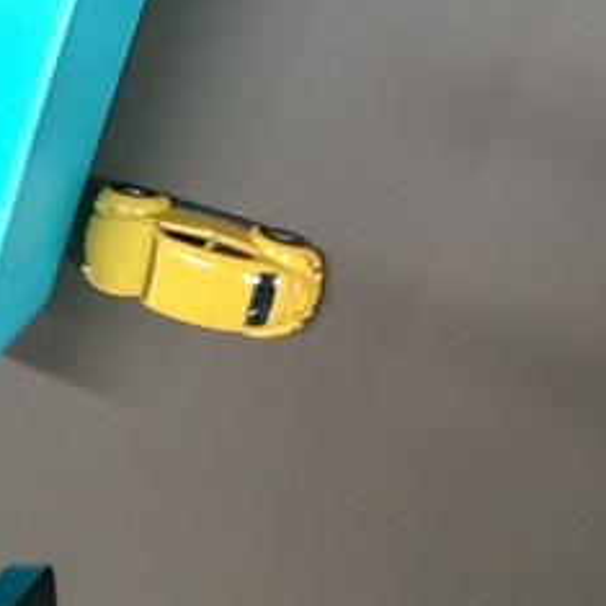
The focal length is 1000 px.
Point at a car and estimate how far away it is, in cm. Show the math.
Pixel: (205, 266)
Endpoints: (84, 231), (318, 302)
Span in pixels = sqrt((318 - 84)^2 + (302 - 231)^2) = 245 px
Actual span ≈ 10.7 cm
Distance = focal length * actual span / span in pixels = 1000 * 10.7 / 245 = 43.7 cm
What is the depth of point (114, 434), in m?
0.487
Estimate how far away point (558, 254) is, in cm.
44.0
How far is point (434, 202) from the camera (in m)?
0.438
